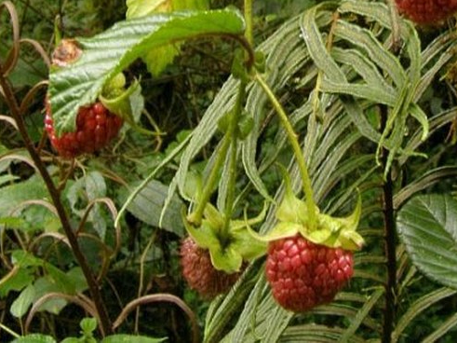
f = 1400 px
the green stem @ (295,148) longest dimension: 5.0 cm
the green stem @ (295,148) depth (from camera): 43.0 cm
